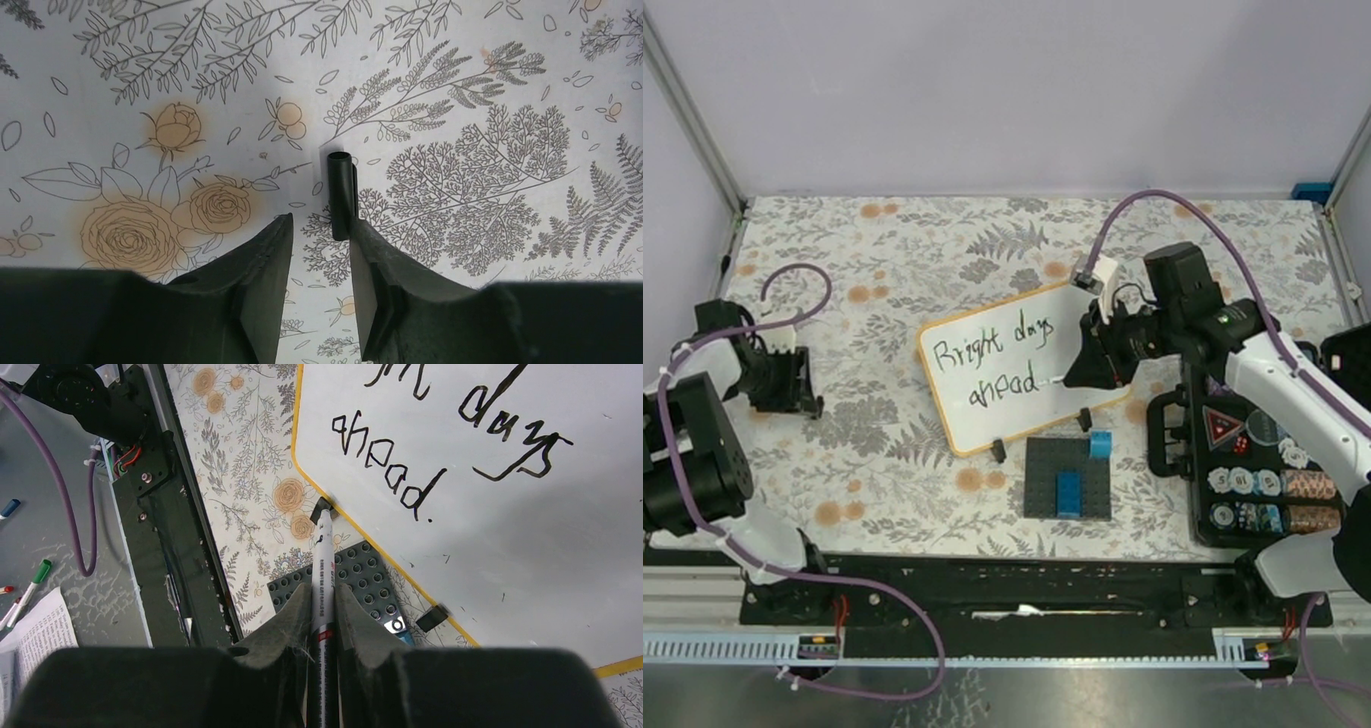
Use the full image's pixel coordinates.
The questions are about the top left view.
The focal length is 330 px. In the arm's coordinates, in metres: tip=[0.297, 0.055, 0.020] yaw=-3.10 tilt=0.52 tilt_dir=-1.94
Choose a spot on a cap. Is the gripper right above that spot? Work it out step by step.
Cap: at (342, 189)
Where the gripper would land: (314, 216)
Offset right in the image ≈ 0.012 m
Offset up in the image ≈ 0.016 m
Image right, in the arm's axes = (cos(yaw), sin(yaw)) = (cos(-3.10), sin(-3.10)) = (-0.999, -0.042)
Image up, in the arm's axes = (-sin(yaw), cos(yaw)) = (0.042, -0.999)
Move = offset right × image right + offset up × image up = 0.012 × (-0.999, -0.042) + 0.016 × (0.042, -0.999) = (-0.011, -0.016) m
Goal = tip + move = (0.297, 0.055) + (-0.011, -0.016) = (0.286, 0.039) m
Distance to move = √((-0.011)² + (-0.016)²) = 0.019 m
Lined up (within 0.02 m)? 0.019 < 0.02, so yes
